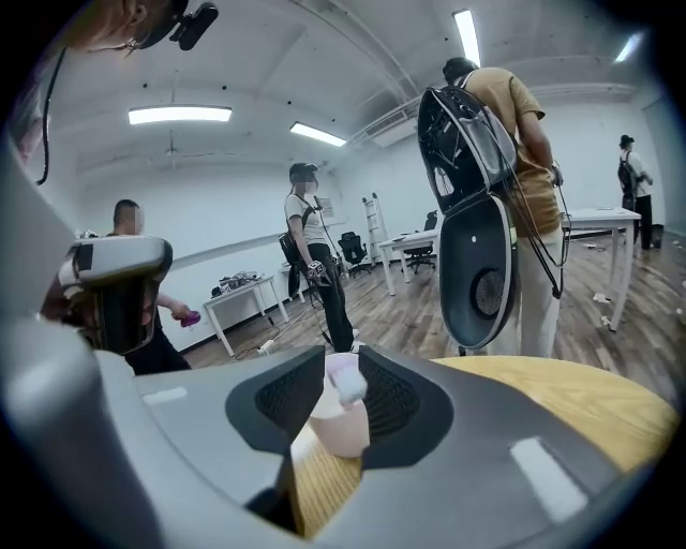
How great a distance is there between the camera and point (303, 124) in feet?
6.164

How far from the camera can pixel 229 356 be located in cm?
168.2

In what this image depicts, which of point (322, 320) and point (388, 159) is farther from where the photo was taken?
point (388, 159)

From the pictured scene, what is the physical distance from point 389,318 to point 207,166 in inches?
152.67

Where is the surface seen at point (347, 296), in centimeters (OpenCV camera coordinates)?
(6.5, 40.3, 262.8)

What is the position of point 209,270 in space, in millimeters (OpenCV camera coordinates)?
(-2294, -19, 2310)

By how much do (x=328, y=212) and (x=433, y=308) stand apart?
3486 millimetres

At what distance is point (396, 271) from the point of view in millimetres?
3225

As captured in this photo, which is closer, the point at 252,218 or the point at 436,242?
the point at 436,242

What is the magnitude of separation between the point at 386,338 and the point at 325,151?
4.117 meters

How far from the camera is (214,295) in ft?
6.248

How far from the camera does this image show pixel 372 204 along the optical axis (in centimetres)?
391.4

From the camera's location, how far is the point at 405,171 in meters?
3.154

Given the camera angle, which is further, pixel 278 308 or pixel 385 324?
pixel 278 308

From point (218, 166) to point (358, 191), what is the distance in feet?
10.763

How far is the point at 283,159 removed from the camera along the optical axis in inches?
120.18

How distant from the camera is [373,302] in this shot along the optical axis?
84.47 inches
